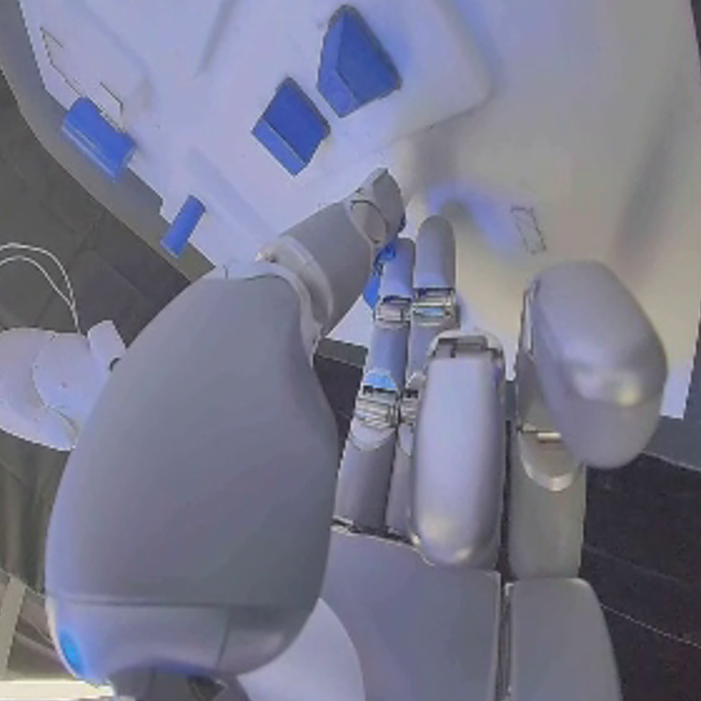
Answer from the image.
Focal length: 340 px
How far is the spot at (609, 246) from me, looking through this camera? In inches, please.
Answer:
Depth: 3.7 inches.
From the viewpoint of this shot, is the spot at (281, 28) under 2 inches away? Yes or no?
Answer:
no
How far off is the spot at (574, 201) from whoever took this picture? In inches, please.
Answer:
The depth is 3.6 inches.
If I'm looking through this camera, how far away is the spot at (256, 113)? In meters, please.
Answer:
That's 0.130 meters.
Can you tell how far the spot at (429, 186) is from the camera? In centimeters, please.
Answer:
Its depth is about 12.0 centimeters.
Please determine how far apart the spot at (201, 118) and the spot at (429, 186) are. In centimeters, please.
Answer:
~12.6 centimeters
